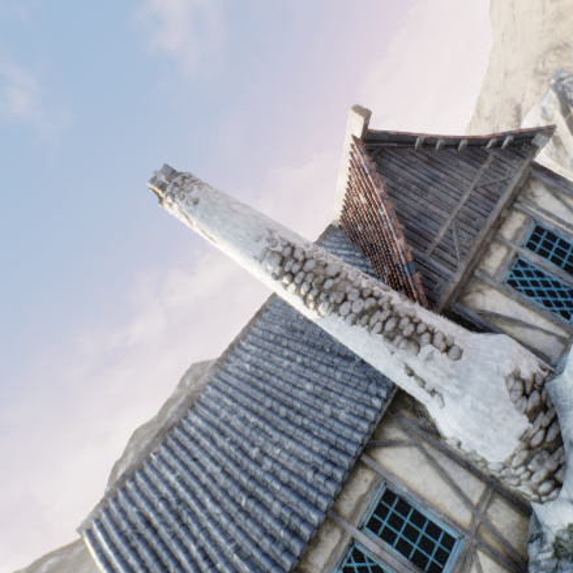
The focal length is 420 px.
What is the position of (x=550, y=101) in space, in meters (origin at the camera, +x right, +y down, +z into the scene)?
(20.35, -14.29, 29.50)

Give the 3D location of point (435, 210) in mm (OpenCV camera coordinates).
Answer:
(2619, -1326, 6987)

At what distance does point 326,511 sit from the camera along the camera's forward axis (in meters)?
5.51

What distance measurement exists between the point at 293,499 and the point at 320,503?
44cm

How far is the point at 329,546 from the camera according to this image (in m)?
5.76

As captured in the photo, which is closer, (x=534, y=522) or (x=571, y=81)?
(x=534, y=522)

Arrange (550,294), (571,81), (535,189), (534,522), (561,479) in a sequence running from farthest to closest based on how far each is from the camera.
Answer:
(571,81) > (535,189) > (550,294) > (534,522) > (561,479)

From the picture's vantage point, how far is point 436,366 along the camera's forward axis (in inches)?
215

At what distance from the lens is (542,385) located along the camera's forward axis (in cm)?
507

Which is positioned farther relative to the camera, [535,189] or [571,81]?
[571,81]

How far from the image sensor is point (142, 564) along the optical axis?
6.59 metres

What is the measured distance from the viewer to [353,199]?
8.46 metres

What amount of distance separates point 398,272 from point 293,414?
2893 millimetres

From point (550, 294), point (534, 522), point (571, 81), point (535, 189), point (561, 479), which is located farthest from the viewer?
point (571, 81)

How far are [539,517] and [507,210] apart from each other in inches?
191

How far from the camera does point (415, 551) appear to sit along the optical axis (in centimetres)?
570

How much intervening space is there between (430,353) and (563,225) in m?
4.00

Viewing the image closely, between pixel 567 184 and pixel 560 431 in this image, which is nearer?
pixel 560 431

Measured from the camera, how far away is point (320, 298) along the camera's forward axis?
19.7 ft

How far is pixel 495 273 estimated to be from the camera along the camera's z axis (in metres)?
6.67

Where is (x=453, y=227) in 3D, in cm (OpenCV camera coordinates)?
(288, -101, 683)

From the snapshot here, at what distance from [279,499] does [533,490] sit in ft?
11.0

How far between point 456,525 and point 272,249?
15.5 ft
